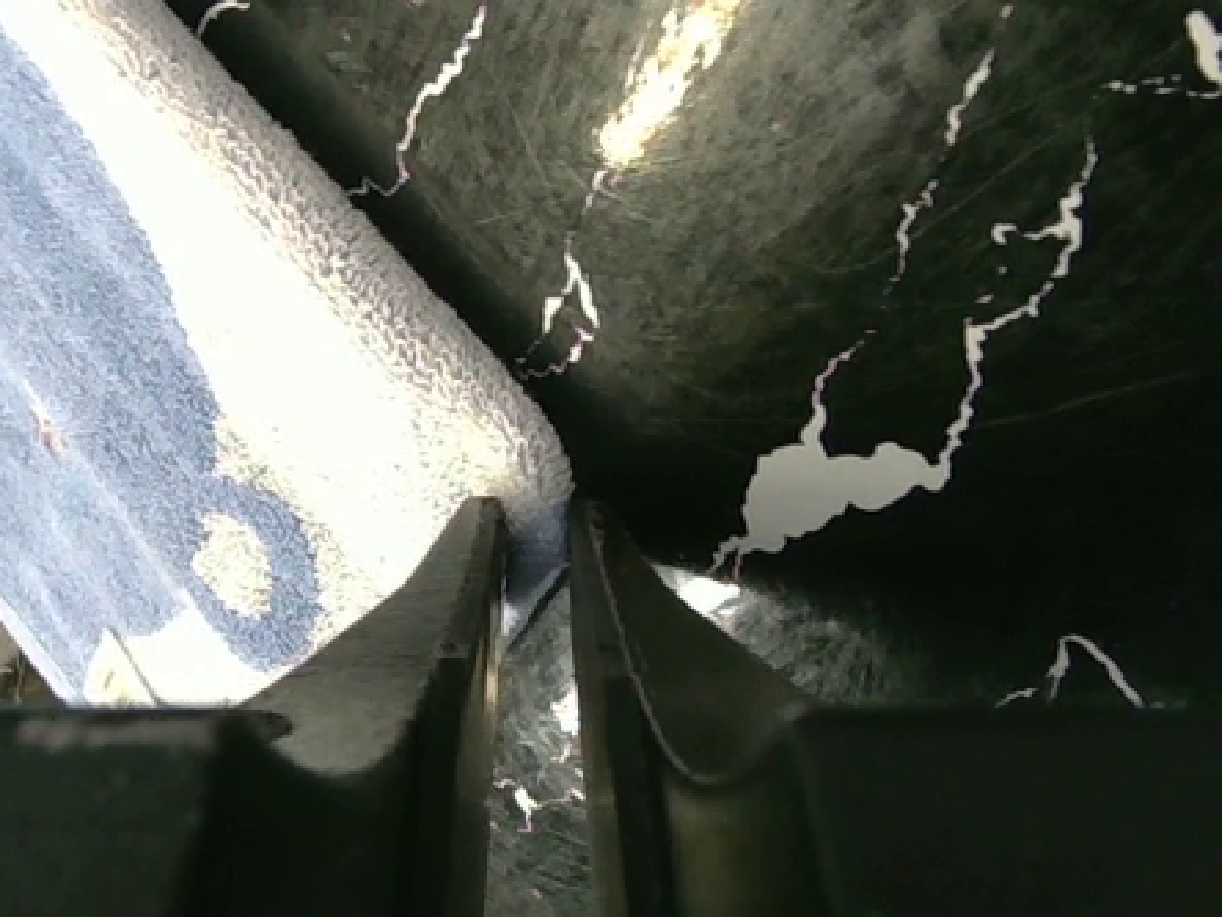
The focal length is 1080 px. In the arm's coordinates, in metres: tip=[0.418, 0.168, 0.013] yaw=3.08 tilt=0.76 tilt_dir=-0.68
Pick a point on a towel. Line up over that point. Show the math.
Towel: pixel (185, 417)
Where the gripper would land: (534, 521)
Error right in the image ≈ -0.076 m
Error up in the image ≈ -0.007 m (measured in the arm's xy plane; from this camera angle, the point appears above the landing spot)
Image right, in the arm's axes = (cos(yaw), sin(yaw)) = (cos(3.08), sin(3.08)) = (-0.998, 0.062)
Image up, in the arm's axes = (-sin(yaw), cos(yaw)) = (-0.062, -0.998)
Move = error right × image right + error up × image up = -0.076 × (-0.998, 0.062) + (-0.007) × (-0.062, -0.998) = (0.076, 0.002) m
Goal = tip + move = (0.418, 0.168) + (0.076, 0.002) = (0.494, 0.170) m
Distance to move = √(0.076² + 0.002²) = 0.076 m
Lined up to begin with (within 0.02 m)? 0.076 ≥ 0.02, so no
